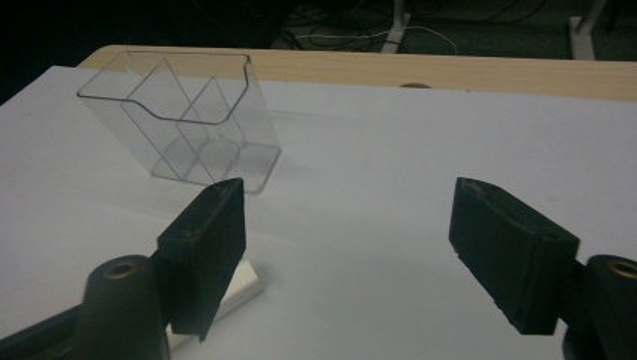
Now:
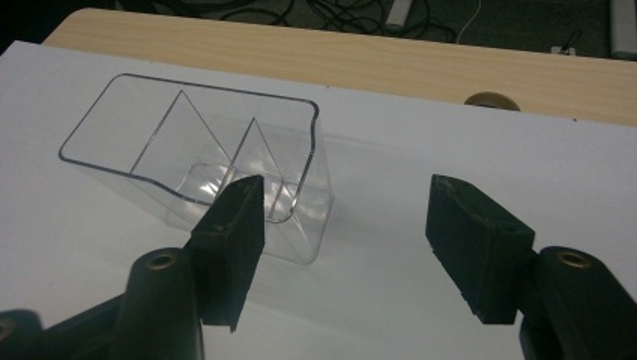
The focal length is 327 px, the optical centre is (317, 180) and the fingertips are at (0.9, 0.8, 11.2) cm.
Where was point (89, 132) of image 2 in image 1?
[99, 84]
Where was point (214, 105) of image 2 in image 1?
[185, 65]
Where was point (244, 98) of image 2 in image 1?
[204, 58]
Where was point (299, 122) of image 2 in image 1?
[238, 69]
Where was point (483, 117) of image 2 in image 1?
[400, 94]
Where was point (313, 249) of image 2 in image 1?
[260, 184]
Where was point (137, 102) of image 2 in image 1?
[134, 69]
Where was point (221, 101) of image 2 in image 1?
[190, 62]
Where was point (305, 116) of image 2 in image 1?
[240, 63]
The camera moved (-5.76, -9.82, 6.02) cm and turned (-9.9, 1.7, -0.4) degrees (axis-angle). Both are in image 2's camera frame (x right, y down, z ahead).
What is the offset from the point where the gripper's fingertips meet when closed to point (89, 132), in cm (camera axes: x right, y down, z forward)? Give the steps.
In image 1: (99, 84)
Lens distortion: small
Corrected for the turn = (99, 84) rotated by (9.9, -1.7, 0.4) degrees = (69, 14)
Shift in y = 14 - 132 = -118 px
Pixels from centre = 14 - 180 = -166 px
Depth = (focal length × move down - pixels from centre × move ahead) / shift = (327 × (-9.82) - (-166) × 6.02) / (-118) = (-3211.14 - (-999.32)) / (-118) = -2211.82 / (-118) = 18.7 cm
Right of the camera ≈ -13.2 cm
Down from the camera ≈ -2.8 cm
From the fingertips = (right, down, depth) - fingertips = (-13.2, -2.8, 18.7) - (0.9, 0.8, 11.2) = (-14.1, -3.6, 7.5) cm
Between the fingers? no
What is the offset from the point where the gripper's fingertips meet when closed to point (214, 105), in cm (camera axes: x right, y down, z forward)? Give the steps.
In image 1: (185, 65)
Lens distortion: small
Corrected for the turn = (185, 65) rotated by (9.9, -1.7, 0.4) degrees = (163, -7)
Shift in y = -7 - 105 = -112 px
Pixels from centre = -7 - 180 = -187 px
Depth = (focal length × move down - pixels from centre × move ahead) / shift = (327 × (-9.82) - (-187) × 6.02) / (-112) = (-3211.14 - (-1125.74)) / (-112) = -2085.4 / (-112) = 18.6 cm
Right of the camera = (x - centre x) × depth / focal length = (214 - 317) × 18.6 / 327 = -5.9 cm
Down from the camera = (y - centre y) × depth / focal length = (105 - 180) × 18.6 / 327 = -4.3 cm
From the fingertips = (right, down, depth) - fingertips = (-5.9, -4.3, 18.6) - (0.9, 0.8, 11.2) = (-6.8, -5.1, 7.4) cm
Between the fingers? no
